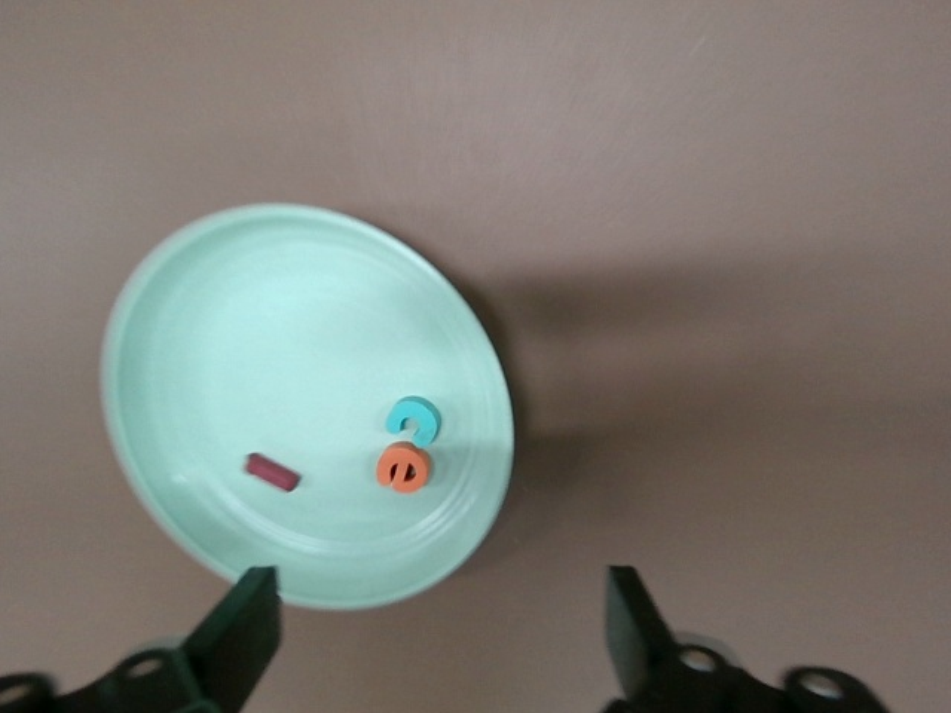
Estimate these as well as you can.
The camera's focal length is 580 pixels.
I need to know whether the green plate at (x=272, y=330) is less than 90 mm from the hand's fingertips.
no

